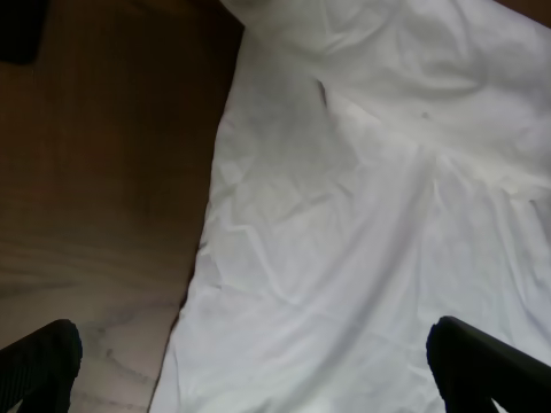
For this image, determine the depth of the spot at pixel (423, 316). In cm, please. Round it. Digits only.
31
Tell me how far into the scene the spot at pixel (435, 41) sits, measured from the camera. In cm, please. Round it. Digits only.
32
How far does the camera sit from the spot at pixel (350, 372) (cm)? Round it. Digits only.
29
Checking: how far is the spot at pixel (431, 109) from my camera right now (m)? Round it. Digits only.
0.32
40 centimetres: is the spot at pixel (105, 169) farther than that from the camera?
No.
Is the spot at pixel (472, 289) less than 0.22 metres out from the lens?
No.
